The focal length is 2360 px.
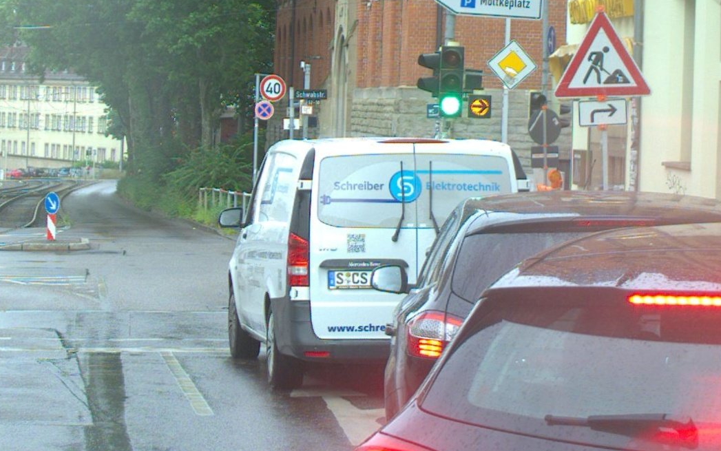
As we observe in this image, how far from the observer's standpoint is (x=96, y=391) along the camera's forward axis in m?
17.1

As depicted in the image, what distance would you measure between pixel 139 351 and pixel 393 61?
39.6m

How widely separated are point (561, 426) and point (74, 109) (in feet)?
135

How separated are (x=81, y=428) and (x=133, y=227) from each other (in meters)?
31.1

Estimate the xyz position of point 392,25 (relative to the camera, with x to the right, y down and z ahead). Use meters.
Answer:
(0.82, -5.09, 60.41)

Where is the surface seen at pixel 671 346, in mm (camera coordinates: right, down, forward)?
(592, 230, 4539)

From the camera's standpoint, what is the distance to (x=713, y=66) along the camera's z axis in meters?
26.4

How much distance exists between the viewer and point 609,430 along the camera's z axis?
179 inches

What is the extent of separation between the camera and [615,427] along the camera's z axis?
14.9ft

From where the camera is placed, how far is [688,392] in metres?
4.45

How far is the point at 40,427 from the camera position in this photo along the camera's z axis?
14559 mm

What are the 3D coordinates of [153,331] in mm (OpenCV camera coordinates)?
(-2082, 1061, 23633)

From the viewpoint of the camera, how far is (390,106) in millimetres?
59546

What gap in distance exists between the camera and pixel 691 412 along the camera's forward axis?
14.4 feet

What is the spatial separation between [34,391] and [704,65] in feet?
38.3

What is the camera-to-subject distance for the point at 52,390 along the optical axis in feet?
56.1
